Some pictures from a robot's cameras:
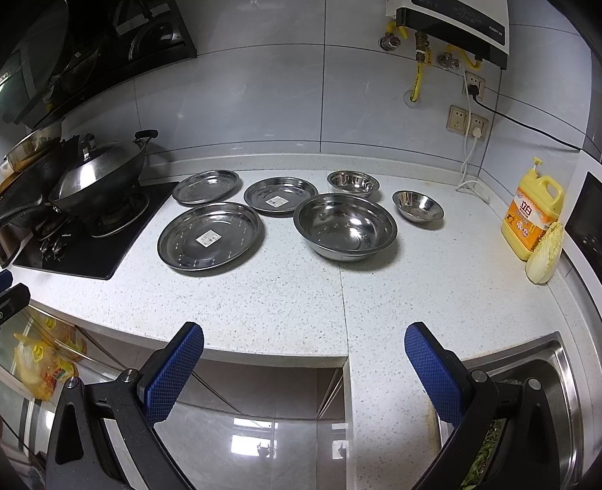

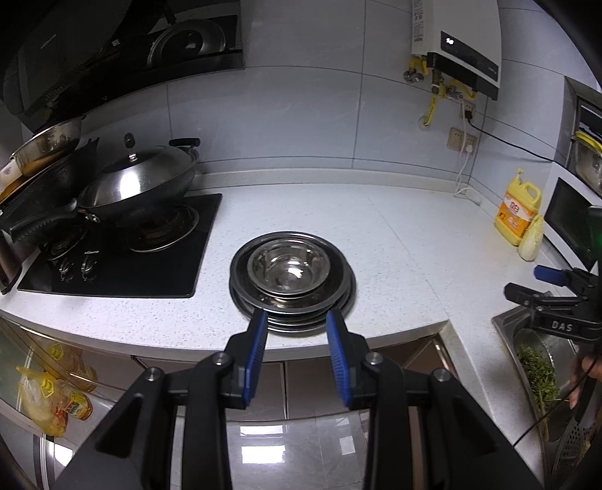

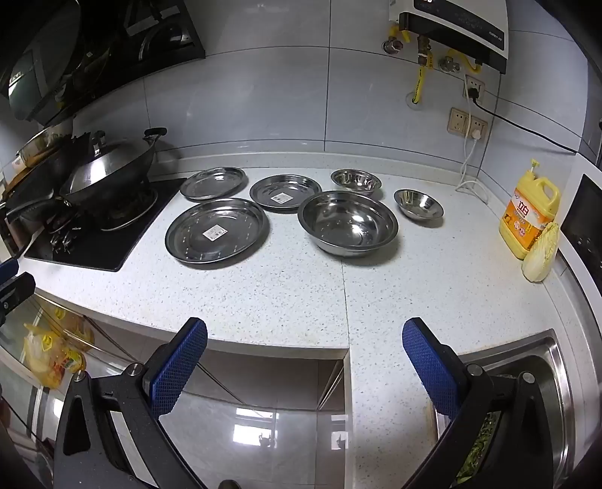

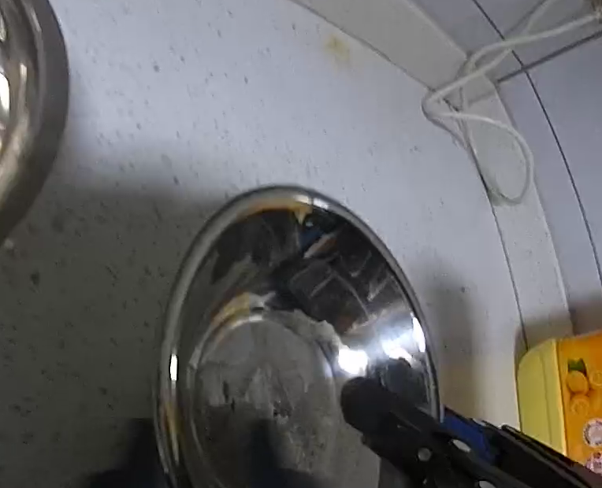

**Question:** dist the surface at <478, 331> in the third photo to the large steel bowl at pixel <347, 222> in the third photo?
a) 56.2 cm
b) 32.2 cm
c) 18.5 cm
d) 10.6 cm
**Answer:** b)

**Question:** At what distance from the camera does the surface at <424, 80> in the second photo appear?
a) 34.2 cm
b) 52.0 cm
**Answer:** b)

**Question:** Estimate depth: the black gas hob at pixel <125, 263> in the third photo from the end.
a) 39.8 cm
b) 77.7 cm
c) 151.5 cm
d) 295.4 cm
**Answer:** a)

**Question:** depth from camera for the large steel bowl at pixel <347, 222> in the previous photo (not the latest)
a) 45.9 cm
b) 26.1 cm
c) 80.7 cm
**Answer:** a)

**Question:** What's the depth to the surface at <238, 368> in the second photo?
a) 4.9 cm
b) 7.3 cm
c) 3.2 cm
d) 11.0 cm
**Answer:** b)

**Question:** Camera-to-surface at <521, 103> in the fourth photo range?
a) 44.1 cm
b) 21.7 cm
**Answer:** a)

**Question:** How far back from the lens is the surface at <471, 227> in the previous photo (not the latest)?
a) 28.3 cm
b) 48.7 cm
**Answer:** b)

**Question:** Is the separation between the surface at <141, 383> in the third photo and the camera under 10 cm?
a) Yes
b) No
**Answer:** a)

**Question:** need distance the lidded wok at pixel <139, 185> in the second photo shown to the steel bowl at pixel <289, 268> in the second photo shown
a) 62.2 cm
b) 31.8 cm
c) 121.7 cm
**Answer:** b)

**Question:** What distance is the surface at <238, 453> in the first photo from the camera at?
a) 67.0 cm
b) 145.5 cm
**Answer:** a)

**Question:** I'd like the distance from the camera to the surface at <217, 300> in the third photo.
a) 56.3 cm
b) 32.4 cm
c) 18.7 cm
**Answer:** b)

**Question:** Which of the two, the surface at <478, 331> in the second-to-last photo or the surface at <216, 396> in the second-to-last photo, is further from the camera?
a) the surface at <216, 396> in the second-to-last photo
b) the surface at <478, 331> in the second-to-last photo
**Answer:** a)

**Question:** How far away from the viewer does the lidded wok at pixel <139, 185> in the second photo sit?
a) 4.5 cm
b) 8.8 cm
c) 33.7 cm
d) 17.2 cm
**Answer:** c)

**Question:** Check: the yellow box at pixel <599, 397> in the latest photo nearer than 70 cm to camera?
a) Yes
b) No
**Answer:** a)

